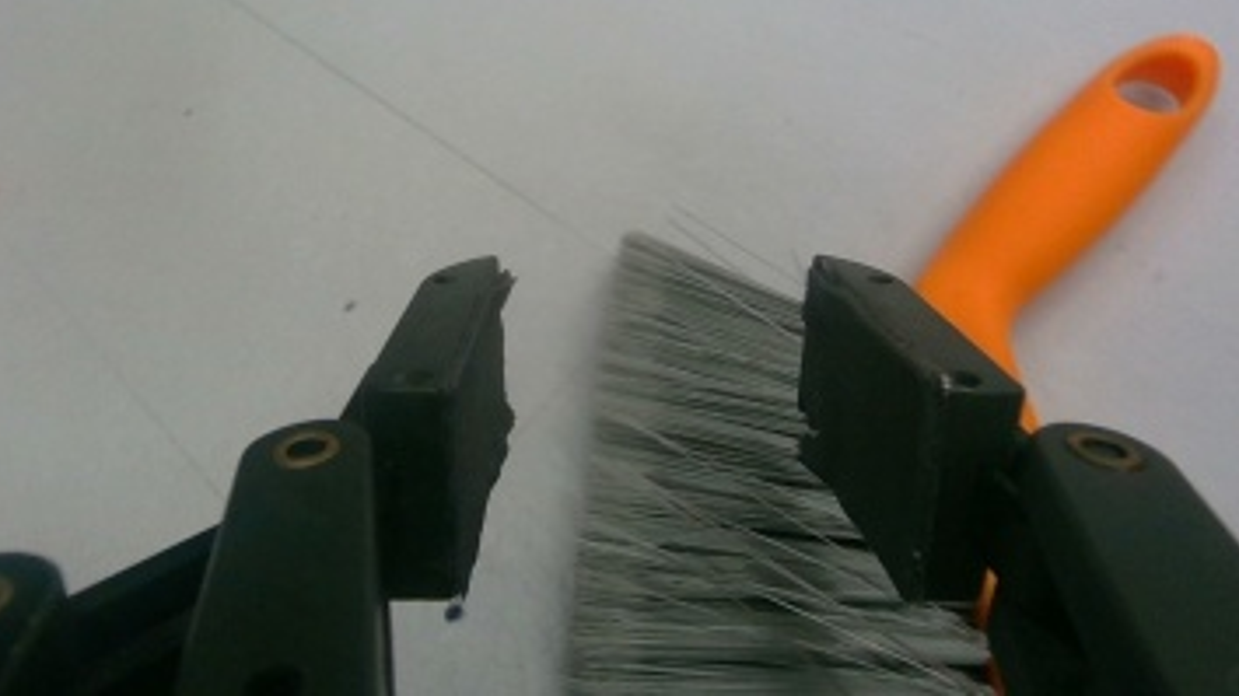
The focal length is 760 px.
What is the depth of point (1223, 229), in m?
0.168
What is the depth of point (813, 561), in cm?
13.6
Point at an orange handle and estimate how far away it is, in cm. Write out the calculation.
Position in the image: (1058, 197)
Edges: (1027, 149), (1118, 214)
Span in the image = √((1118 − 1027)² + (214 − 149)²) = 112 px
True span ≈ 2.4 cm
Distance from the camera = focal length × true span / span in the image = 760 × 2.4 / 112 = 16.3 cm
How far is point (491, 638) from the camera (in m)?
0.133
